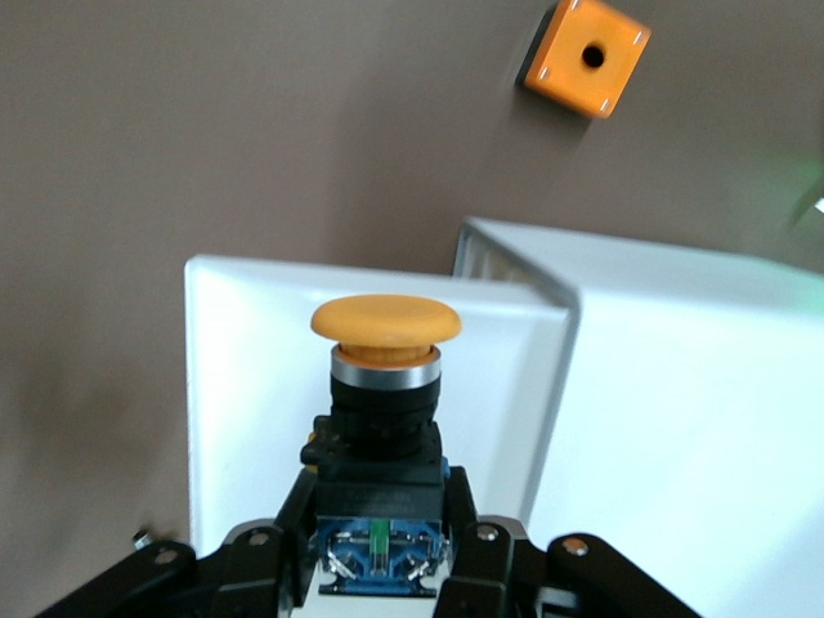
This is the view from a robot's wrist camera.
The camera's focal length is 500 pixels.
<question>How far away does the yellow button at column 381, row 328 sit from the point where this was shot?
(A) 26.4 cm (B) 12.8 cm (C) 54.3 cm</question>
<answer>B</answer>
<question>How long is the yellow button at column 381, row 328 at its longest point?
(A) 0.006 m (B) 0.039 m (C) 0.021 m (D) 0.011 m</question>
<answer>B</answer>
